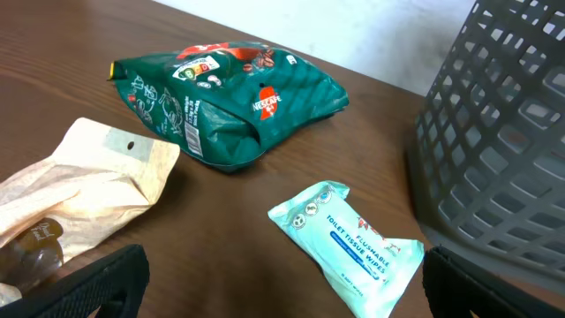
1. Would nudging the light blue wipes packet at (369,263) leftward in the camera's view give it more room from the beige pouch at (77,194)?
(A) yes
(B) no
(B) no
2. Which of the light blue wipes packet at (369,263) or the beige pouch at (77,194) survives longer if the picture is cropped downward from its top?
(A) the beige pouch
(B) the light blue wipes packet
(B) the light blue wipes packet
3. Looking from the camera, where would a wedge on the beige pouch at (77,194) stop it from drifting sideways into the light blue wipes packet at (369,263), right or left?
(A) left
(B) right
(B) right
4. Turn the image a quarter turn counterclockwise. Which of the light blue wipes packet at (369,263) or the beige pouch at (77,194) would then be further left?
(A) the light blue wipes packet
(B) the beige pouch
(B) the beige pouch
